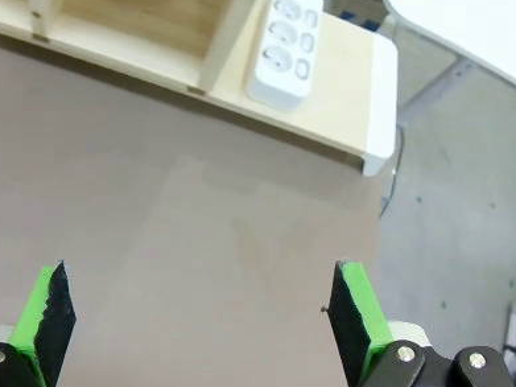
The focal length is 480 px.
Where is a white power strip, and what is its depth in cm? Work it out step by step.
Pixel: (284, 69)
Opposite edges: (260, 38), (316, 53)
Size in the image = √((316 − 260)² + (53 − 38)²) = 58 px
True size ≈ 7.2 cm
Depth = focal length × true size ÷ size in the image = 480 × 7.2 ÷ 58 = 59.6 cm
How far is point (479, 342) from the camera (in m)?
1.496
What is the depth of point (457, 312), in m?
1.527
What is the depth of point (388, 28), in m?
2.006
